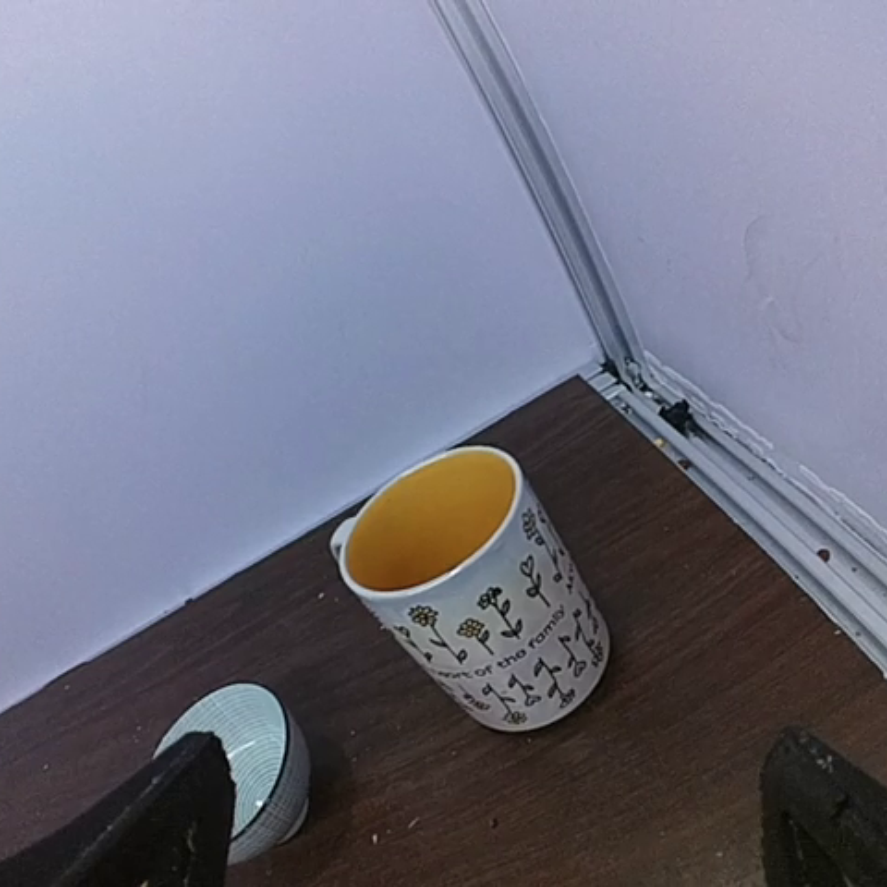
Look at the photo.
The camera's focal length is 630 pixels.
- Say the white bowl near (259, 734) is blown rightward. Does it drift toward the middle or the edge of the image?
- the middle
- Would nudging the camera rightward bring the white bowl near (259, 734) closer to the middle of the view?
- no
